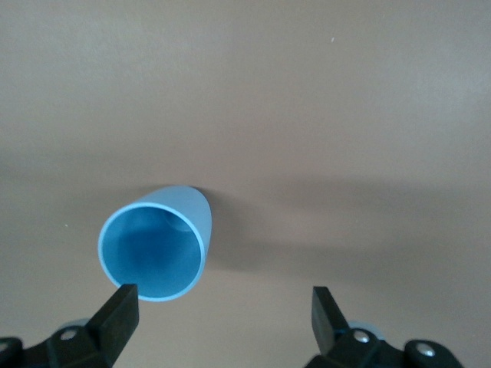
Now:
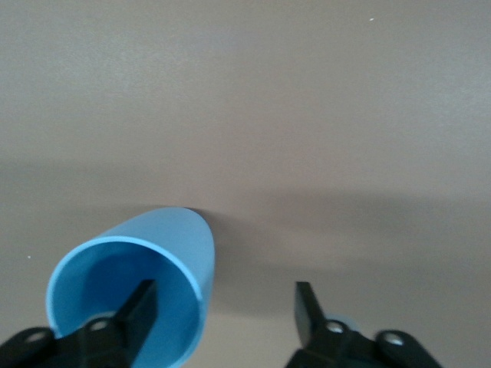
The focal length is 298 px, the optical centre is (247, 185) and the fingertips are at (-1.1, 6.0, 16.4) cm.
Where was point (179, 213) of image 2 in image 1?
[185, 190]
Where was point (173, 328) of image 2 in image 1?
[181, 272]
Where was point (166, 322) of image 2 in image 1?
[175, 268]
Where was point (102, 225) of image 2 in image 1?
[123, 199]
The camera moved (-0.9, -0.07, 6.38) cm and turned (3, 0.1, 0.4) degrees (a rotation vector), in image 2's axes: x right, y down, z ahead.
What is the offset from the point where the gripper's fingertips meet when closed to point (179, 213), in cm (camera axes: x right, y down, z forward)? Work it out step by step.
In image 1: (185, 190)
Lens distortion: small
Without the rotation = (185, 190) rotated by (-3, -0.1, -0.4) degrees = (184, 206)
Shift in y = 206 - 213 = -7 px, too small to triangulate
Estimated depth ≈ 22.2 cm
Right of the camera = (x - centre x) × depth / focal length = (179 - 247) × 22.2 / 298 = -5.1 cm
Down from the camera = (y - centre y) × depth / focal length = (213 - 185) × 22.2 / 298 = 2.1 cm
Offset = (right, down, depth) - fingertips = (-5.1, 2.1, 22.2) - (-1.1, 6.0, 16.4) = (-4.0, -3.9, 5.8) cm
Would the fingertips close on that exact spot? no
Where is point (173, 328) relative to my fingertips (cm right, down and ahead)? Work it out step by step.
In image 1: (181, 272)
Lens distortion: small
Without the rotation = (181, 272) rotated by (-3, -0.1, -0.4) degrees = (180, 290)
Shift in y = 290 - 328 = -38 px
Pixels from centre = 290 - 185 = 105 px
Depth = (focal length × move down - pixels from centre × move ahead) / shift = (298 × (-0.07) - 105 × 6.38) / (-38) = (-20.86 - 669.9) / (-38) = -690.76 / (-38) = 18.2 cm
Right of the camera ≈ -4.6 cm
Down from the camera ≈ 8.9 cm
Offset = (right, down, depth) - fingertips = (-4.6, 8.9, 18.2) - (-1.1, 6.0, 16.4) = (-3.5, 2.9, 1.8) cm
Would the fingertips close on that exact spot? no
